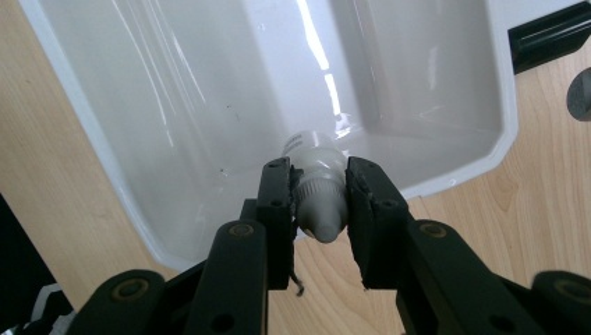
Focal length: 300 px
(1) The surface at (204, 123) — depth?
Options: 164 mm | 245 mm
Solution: 245 mm
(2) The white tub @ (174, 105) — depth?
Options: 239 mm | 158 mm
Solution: 239 mm
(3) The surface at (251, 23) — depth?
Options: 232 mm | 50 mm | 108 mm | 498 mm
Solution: 232 mm
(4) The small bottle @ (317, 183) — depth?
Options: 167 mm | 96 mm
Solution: 96 mm
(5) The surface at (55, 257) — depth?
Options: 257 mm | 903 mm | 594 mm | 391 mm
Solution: 257 mm
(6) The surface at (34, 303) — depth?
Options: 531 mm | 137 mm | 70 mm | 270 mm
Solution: 270 mm
